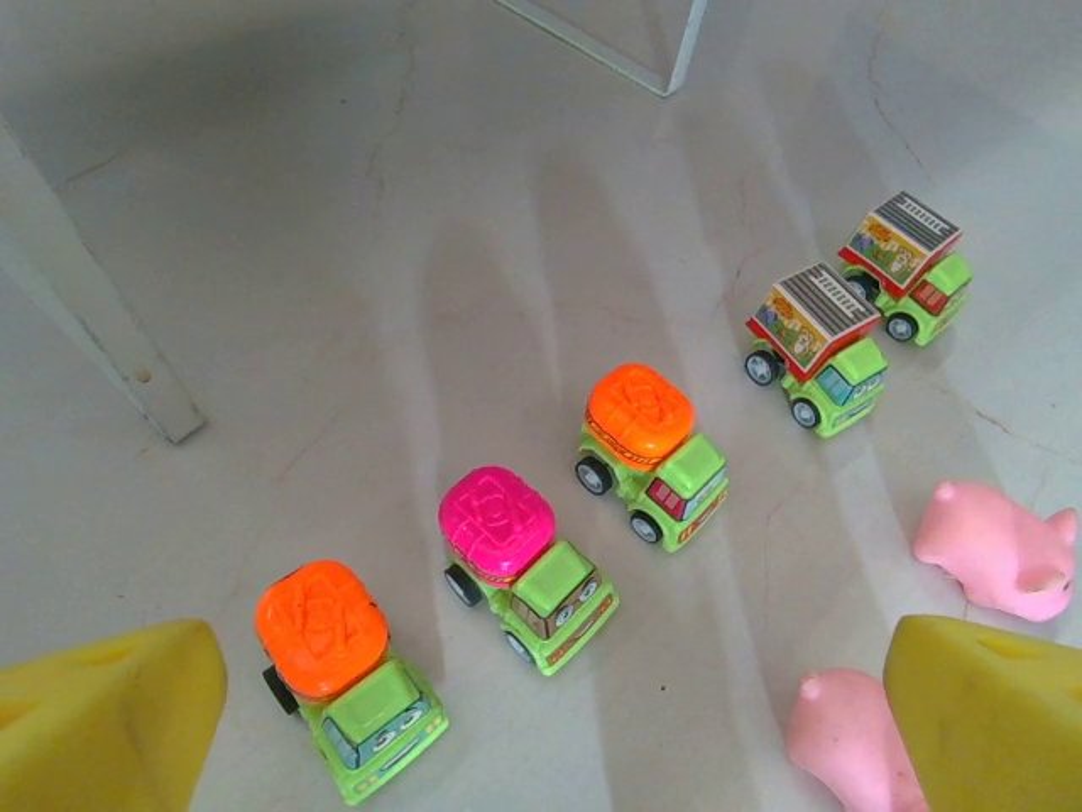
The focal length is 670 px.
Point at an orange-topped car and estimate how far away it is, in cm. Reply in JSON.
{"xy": [639, 444], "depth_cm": 18.7}
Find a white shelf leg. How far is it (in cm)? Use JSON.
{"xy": [46, 257], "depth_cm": 14.1}
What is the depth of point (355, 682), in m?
0.15
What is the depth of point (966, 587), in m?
0.20
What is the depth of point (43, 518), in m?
0.19
